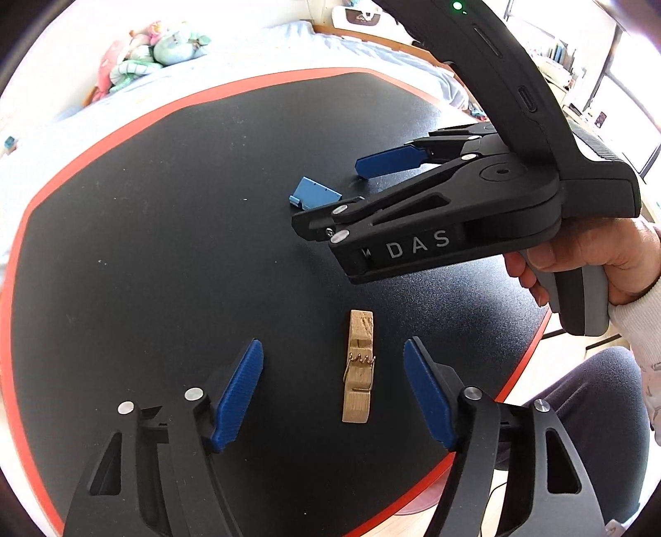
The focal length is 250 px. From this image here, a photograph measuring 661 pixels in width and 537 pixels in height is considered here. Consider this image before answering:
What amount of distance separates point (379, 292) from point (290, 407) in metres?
0.081

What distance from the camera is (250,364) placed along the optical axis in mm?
100

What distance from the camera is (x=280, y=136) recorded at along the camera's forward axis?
21.8 cm

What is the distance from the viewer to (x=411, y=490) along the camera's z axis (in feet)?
0.309

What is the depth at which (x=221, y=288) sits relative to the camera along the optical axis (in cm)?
13.8

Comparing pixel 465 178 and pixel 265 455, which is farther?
pixel 265 455

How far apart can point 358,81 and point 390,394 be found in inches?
17.58

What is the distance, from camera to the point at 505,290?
16.0 cm

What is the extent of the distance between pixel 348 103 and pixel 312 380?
1.060 feet

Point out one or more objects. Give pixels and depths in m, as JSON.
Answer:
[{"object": "small blue plastic clip", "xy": [312, 191], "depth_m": 0.163}, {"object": "wooden clothespin", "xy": [359, 368], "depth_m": 0.118}, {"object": "black table", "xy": [124, 248], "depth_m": 0.142}]

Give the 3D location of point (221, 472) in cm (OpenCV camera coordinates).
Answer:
(-5.6, 9.6, 9.0)

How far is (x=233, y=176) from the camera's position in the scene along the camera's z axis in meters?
0.185

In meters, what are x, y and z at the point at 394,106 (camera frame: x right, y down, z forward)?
(0.085, -0.244, 0.289)

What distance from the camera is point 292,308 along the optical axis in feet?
0.452

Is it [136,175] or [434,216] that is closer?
[434,216]

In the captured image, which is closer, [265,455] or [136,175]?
[265,455]

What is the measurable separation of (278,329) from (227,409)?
6.1cm

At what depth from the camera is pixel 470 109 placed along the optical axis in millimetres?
1376
